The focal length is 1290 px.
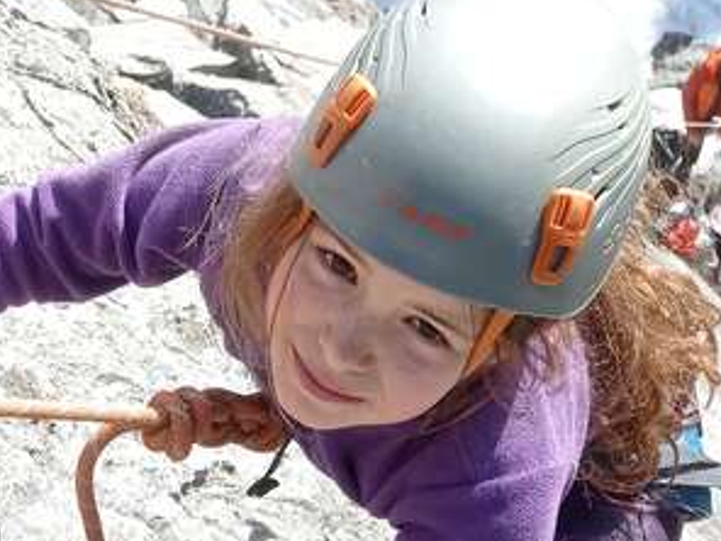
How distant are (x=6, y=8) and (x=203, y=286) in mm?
1421

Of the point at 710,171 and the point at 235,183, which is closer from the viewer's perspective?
the point at 235,183

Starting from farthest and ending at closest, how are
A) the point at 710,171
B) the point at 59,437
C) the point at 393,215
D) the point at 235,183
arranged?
the point at 710,171 > the point at 59,437 > the point at 235,183 > the point at 393,215

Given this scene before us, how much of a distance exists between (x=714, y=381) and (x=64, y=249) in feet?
3.06

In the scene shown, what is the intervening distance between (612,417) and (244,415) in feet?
1.68

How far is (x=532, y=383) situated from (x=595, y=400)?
0.23m

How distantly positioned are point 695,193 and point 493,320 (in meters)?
7.44

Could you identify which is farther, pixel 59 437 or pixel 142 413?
pixel 59 437

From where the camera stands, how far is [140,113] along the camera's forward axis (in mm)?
3019

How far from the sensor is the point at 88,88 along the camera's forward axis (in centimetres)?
283

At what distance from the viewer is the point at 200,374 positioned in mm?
2313

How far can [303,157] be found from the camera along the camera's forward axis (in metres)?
1.44

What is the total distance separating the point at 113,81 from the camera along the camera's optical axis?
300 centimetres

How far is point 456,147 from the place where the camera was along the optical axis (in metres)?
1.34

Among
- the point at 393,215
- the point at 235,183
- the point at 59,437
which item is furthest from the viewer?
the point at 59,437

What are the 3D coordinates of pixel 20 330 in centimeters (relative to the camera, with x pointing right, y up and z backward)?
(-53, -9, -205)

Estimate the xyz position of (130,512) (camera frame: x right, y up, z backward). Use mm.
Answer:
(-339, -356, -1946)

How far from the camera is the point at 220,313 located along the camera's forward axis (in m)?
1.69

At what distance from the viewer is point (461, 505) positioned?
1521mm

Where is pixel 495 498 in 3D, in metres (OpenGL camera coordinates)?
(0.16, -0.26, -1.52)

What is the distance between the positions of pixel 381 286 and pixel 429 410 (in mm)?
219

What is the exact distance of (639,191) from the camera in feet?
4.86
